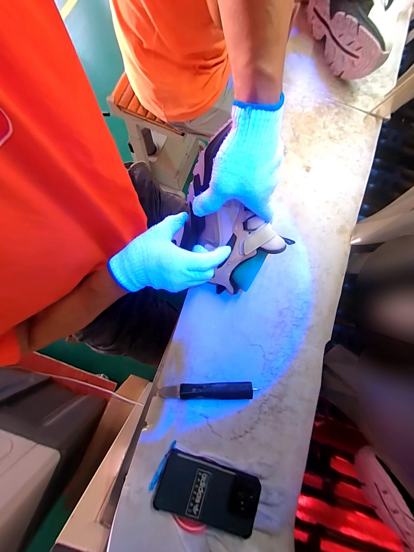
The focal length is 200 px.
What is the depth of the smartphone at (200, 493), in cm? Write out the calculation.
Edges: (158, 478), (257, 510)
Real size across the line of sight ≈ 16.9 cm
Size in the image = √((257 − 158)² + (510 − 478)²) = 104 px
Distance = focal length × real size / size in the image = 200 × 16.9 / 104 = 32.5 cm
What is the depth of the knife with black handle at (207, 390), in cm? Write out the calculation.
Edges: (158, 390), (256, 389)
Real size across the line of sight ≈ 17.7 cm
Size in the image = √((256 − 158)² + (390 − 389)²) = 98 px
Distance = focal length × real size / size in the image = 200 × 17.7 / 98 = 36.1 cm
